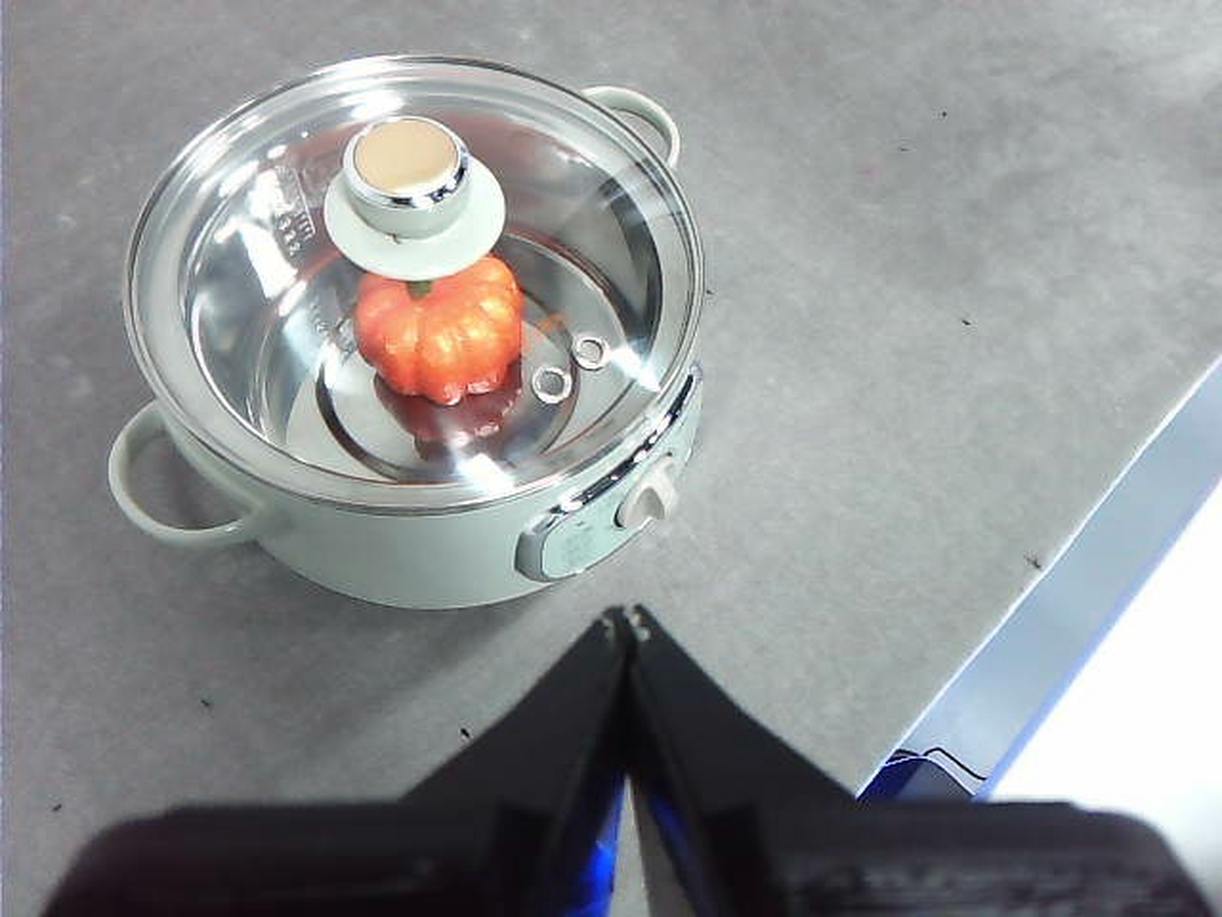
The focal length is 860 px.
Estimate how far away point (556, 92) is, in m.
0.427
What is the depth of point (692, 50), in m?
0.652
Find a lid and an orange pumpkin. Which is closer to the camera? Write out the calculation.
Lid: pixel (413, 276), depth ~ 33.7 cm
Orange pumpkin: pixel (440, 339), depth ~ 40.6 cm
Depths: 33.7 < 40.6
Closer to the camera: lid
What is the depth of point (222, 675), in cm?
42.5
